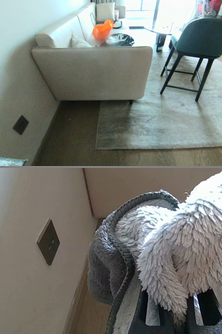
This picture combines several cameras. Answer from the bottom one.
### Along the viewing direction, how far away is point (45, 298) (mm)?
580

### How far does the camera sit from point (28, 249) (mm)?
493

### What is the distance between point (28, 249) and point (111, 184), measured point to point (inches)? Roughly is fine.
18

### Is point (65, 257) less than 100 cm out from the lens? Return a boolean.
true

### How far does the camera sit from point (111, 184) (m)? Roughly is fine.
0.84

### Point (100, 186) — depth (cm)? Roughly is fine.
85

